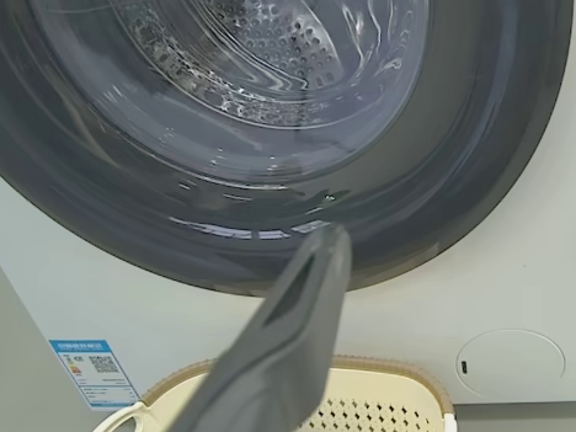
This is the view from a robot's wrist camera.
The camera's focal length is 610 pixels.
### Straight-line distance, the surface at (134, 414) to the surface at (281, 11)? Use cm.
37.4 cm

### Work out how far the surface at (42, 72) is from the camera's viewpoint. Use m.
0.534 m

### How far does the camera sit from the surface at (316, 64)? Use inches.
20.0 in

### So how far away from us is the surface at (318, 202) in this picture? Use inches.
20.0 in

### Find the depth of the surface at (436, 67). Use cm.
42.7 cm

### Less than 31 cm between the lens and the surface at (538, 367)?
no

